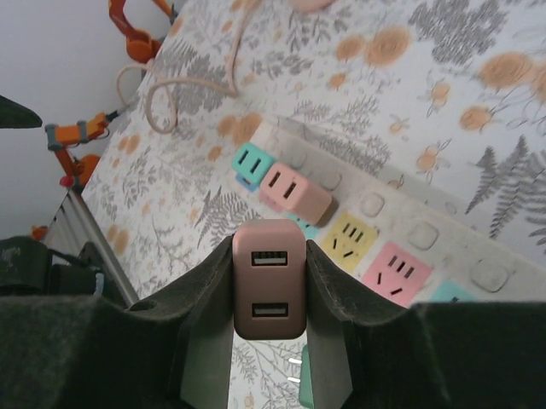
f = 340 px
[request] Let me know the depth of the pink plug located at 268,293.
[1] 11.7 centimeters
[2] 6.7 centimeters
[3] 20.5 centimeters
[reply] 1
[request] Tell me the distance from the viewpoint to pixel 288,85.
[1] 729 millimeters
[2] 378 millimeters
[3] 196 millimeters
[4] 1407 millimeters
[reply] 2
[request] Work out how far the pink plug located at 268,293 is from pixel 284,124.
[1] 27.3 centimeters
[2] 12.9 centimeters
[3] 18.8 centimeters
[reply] 1
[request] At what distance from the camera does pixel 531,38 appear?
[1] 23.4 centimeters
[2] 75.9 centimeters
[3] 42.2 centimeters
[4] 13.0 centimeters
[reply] 1
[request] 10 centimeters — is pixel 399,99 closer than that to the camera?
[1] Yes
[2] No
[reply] 2
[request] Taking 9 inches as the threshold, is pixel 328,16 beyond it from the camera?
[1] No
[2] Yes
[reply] 2
